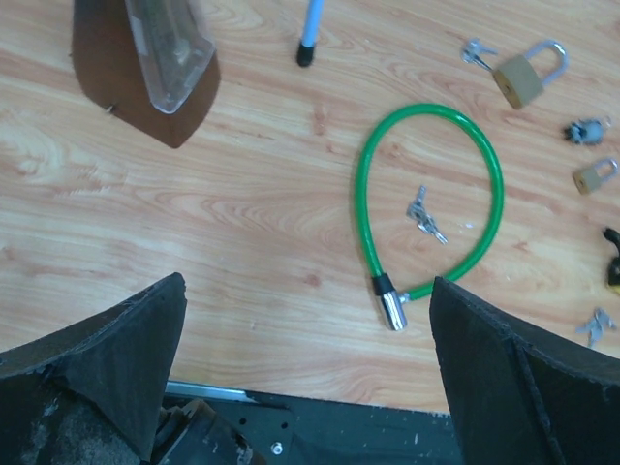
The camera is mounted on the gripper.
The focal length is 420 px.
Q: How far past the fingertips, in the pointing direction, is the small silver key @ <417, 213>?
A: 235 millimeters
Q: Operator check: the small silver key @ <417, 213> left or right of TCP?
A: Right
